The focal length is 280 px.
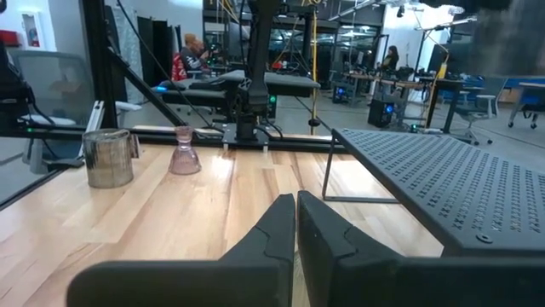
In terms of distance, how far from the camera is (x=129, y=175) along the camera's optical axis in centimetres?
52.2

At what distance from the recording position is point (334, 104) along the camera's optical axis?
14.724 ft

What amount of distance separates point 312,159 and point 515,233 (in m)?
0.504

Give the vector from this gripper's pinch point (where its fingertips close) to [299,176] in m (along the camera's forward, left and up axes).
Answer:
(0.490, -0.049, -0.029)

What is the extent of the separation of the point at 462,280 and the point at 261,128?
765mm

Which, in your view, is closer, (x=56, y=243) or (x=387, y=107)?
(x=56, y=243)

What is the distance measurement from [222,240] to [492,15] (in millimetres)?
400

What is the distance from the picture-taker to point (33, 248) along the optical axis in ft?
1.105

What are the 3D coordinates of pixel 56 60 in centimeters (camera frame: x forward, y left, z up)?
(125.2, 98.5, 42.9)

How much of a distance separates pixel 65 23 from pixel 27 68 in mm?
1618

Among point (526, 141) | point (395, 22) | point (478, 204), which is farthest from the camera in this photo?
point (395, 22)

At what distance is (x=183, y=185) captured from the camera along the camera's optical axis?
522 millimetres

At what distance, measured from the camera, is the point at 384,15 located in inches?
159.26

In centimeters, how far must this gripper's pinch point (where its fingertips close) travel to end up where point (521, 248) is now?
17.8

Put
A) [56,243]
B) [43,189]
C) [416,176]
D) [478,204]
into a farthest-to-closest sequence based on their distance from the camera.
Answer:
[43,189] > [56,243] > [416,176] > [478,204]

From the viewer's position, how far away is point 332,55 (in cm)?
415.5

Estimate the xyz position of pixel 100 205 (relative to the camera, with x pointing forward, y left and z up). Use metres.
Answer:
(0.438, 0.274, -0.080)

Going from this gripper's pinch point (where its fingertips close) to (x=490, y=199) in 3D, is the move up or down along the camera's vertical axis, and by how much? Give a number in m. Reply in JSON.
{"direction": "down", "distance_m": 0.023}

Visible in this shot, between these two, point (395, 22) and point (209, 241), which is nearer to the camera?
point (209, 241)

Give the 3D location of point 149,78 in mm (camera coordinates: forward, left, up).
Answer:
(3402, 1511, 948)

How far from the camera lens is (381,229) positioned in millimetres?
435

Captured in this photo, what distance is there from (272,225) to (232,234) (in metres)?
0.338

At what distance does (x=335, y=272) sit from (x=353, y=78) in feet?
14.291

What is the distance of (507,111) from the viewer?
4.212 metres

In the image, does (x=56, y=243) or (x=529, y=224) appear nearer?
(x=529, y=224)

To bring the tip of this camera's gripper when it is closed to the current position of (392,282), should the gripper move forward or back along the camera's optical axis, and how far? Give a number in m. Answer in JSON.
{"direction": "back", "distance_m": 0.069}

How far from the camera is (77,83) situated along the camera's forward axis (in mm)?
1281
